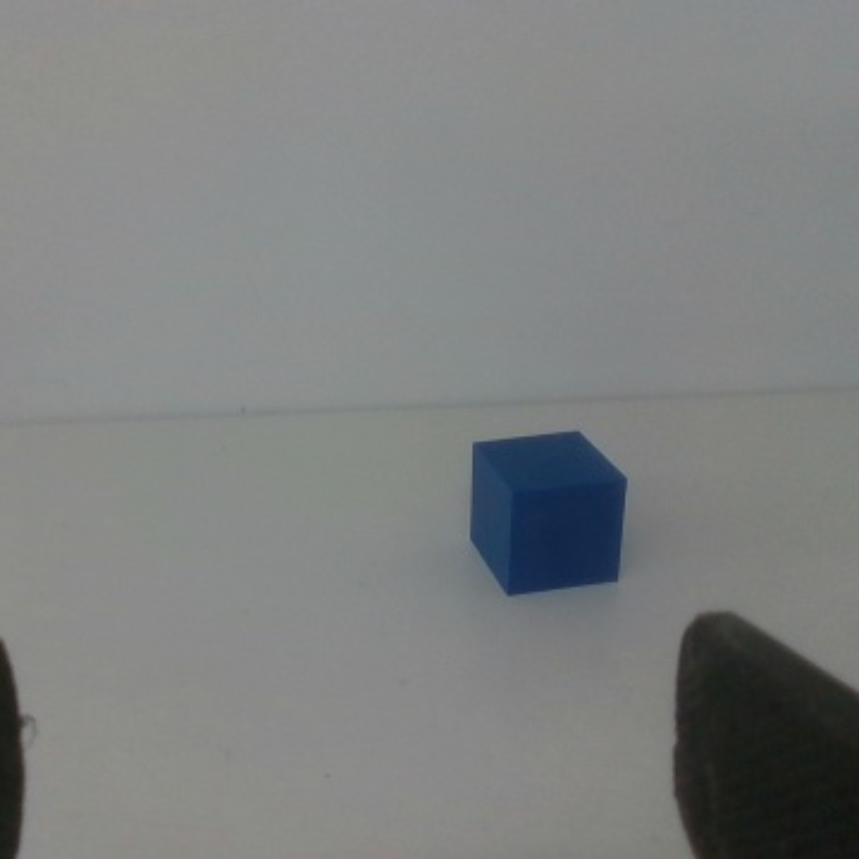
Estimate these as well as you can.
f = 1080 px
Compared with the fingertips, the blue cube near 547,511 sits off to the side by 9.0 centimetres right.
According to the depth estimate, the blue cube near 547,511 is 44.8 centimetres from the camera.
